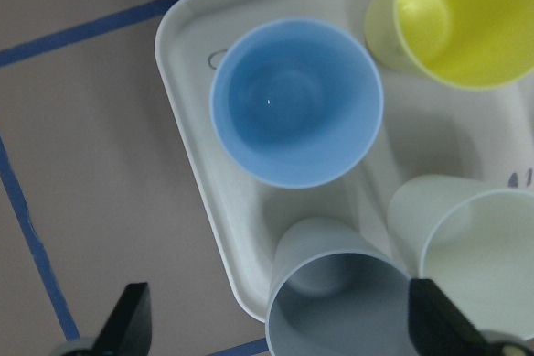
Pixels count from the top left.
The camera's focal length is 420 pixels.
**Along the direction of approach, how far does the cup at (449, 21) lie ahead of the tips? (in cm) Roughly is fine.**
Looks like 10 centimetres.

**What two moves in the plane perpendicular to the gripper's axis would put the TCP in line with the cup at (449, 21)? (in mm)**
Go 107 millimetres right and 115 millimetres up.

